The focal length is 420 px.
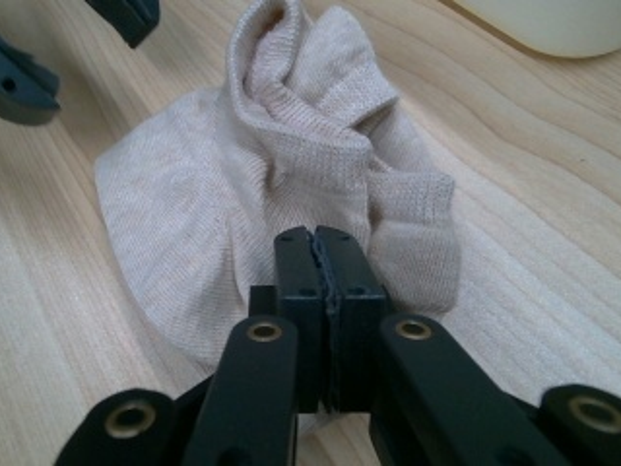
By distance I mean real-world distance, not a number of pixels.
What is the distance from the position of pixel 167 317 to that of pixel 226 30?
0.122m

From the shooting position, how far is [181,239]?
0.326 feet

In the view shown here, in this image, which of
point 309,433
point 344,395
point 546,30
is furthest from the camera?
point 546,30

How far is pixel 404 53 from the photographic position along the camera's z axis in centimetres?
15.5

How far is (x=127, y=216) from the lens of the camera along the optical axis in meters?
0.107

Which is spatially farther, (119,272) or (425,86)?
(425,86)

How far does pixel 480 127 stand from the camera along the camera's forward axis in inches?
5.55

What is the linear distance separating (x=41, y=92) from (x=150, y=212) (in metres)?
0.040

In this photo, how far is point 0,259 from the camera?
4.92 inches

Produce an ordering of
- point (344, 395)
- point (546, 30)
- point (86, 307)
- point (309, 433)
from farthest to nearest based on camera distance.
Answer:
point (546, 30), point (86, 307), point (309, 433), point (344, 395)

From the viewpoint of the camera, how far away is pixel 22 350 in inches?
4.45

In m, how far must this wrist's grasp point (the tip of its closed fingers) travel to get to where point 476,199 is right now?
0.055

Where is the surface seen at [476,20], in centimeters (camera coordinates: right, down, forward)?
(6.1, -7.8, 16.0)

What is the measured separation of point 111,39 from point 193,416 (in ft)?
0.534

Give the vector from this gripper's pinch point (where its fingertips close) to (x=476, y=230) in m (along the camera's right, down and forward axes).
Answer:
(0.048, -0.007, 0.013)

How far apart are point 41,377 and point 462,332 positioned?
115 mm

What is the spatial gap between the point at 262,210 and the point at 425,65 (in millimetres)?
92

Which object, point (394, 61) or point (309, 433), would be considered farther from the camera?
point (394, 61)

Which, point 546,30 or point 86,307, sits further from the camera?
point 546,30

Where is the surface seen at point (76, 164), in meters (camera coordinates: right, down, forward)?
(-0.081, -0.024, 0.139)

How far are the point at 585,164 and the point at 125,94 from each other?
0.156m

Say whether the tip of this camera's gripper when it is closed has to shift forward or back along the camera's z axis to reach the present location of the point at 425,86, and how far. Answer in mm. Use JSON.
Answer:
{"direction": "forward", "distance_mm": 36}

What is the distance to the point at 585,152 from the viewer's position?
13.6cm

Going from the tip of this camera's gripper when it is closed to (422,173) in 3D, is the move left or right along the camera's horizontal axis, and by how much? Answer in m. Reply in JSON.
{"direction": "right", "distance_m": 0.025}

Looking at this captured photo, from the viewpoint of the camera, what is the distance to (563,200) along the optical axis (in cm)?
12.9

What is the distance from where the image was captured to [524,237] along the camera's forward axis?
12.5 cm

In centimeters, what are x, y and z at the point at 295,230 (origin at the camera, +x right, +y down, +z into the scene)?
(-0.3, -0.1, 9.3)
